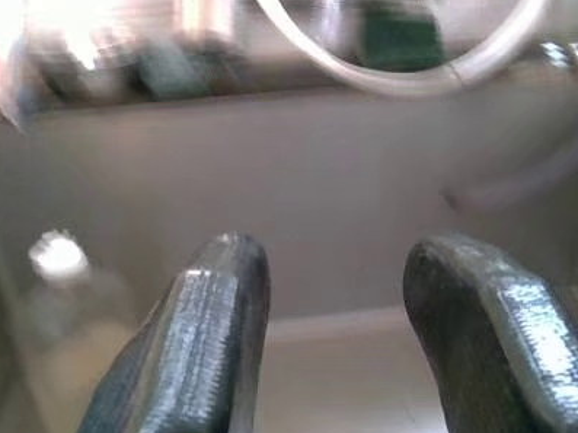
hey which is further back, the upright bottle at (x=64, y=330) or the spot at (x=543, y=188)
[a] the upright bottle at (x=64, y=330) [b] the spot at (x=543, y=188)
b
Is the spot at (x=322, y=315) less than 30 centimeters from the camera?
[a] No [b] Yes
a
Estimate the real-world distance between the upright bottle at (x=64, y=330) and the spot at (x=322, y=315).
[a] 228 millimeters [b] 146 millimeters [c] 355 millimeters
a
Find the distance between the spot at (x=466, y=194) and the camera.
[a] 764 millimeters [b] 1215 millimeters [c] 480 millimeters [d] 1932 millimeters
c
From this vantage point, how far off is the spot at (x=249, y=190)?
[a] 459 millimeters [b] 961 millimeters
a
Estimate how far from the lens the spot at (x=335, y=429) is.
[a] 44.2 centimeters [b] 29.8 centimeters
a
